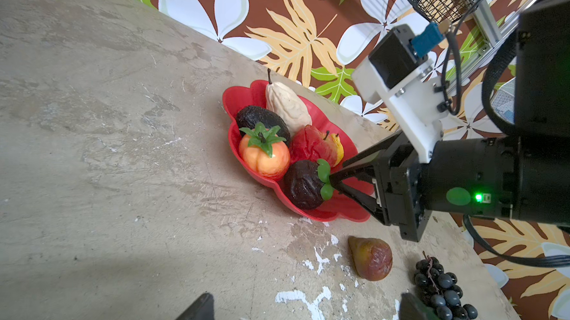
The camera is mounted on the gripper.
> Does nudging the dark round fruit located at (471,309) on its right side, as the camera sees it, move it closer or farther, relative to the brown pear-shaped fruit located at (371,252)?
Closer
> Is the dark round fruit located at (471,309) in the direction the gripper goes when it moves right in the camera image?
Yes
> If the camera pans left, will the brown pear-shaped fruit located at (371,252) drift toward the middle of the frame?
No
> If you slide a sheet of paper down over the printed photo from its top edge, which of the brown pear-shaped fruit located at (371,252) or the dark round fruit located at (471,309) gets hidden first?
The brown pear-shaped fruit
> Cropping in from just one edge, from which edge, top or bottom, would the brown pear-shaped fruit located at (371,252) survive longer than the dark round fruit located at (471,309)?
Bottom
